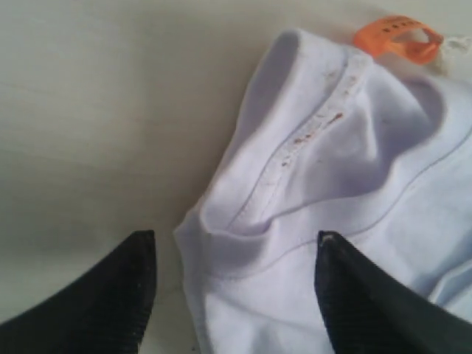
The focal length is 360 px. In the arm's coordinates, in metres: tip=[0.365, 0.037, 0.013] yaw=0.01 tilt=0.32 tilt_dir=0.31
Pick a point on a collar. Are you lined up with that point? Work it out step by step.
Collar: pixel (324, 119)
Where the gripper would land: (224, 232)
Gap right in the image ≈ 0.039 m
Gap up in the image ≈ 0.042 m
Image right, in the arm's axes = (cos(yaw), sin(yaw)) = (cos(0.01), sin(0.01)) = (1.000, 0.010)
Image up, in the arm's axes = (-sin(yaw), cos(yaw)) = (-0.010, 1.000)
Move = gap right × image right + gap up × image up = 0.039 × (1.000, 0.010) + 0.042 × (-0.010, 1.000) = (0.039, 0.042) m
Target = tip + move = (0.365, 0.037) + (0.039, 0.042) = (0.404, 0.079) m
Distance to move = √(0.039² + 0.042²) = 0.057 m
Lined up (within 0.02 m)? 0.057 ≥ 0.02, so no
